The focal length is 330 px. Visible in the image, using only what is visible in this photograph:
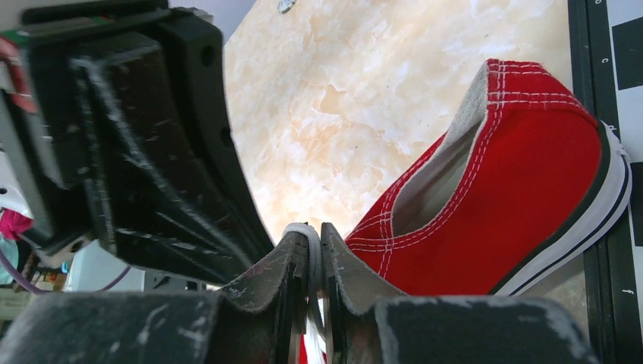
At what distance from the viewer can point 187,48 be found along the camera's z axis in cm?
10.5

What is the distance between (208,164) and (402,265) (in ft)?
0.309

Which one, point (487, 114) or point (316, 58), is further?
point (316, 58)

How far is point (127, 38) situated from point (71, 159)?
42 mm

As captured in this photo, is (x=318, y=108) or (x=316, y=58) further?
(x=316, y=58)

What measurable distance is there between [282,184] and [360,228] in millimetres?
190

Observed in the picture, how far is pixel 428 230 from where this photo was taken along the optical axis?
0.487ft

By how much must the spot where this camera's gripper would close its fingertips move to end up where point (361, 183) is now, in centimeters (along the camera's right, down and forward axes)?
(3.6, -2.1, 11.8)

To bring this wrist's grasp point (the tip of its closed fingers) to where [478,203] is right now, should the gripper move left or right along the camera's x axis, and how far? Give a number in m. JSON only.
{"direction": "right", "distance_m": 0.069}

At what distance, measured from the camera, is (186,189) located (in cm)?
11.5

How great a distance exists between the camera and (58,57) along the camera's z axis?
3.28 inches

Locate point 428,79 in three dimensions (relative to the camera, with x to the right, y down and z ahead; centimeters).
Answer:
(8.2, -8.1, 25.1)

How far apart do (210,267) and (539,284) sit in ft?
0.530

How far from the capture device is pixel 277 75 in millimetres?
415

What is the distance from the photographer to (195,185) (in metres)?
0.118

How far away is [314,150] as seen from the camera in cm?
32.0

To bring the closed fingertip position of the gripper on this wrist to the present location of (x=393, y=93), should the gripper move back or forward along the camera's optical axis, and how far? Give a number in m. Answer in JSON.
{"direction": "forward", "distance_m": 0.123}

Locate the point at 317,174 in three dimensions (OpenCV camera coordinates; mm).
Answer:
(-4, -10, 307)

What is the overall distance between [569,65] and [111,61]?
0.223 meters

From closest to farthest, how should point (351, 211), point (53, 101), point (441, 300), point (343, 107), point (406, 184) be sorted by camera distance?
point (441, 300) → point (53, 101) → point (406, 184) → point (351, 211) → point (343, 107)

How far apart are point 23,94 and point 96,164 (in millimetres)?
29

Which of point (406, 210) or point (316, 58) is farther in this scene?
point (316, 58)

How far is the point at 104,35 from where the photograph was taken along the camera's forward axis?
91mm

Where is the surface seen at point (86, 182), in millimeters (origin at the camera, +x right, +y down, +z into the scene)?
(-85, -1, 117)

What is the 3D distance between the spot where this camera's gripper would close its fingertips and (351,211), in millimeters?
119

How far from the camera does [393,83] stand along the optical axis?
0.902ft

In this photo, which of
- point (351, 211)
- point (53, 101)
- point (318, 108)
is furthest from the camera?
point (318, 108)
